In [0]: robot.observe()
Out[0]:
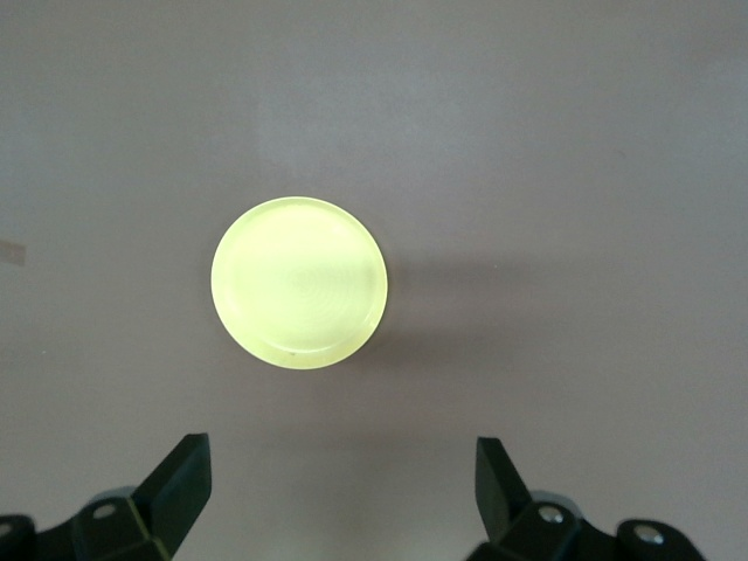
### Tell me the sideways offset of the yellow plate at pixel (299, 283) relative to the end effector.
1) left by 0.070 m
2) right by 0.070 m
1

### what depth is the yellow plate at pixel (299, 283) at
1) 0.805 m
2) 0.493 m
2

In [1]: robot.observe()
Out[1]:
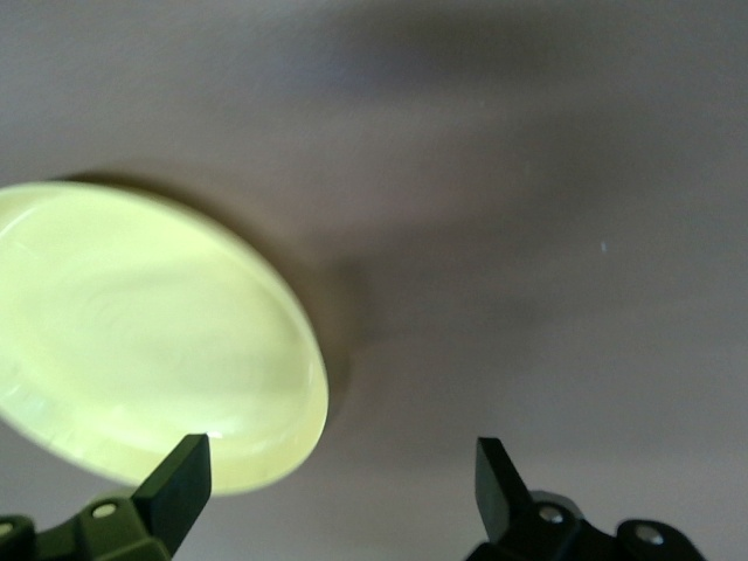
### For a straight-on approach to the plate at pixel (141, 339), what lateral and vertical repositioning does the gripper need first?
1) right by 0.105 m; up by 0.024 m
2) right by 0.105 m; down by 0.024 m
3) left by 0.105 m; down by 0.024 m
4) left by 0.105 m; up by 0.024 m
4

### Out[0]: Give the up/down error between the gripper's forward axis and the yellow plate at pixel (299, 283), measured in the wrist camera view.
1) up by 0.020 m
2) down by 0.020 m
1

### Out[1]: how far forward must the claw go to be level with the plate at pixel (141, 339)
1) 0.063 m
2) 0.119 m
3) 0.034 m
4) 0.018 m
1

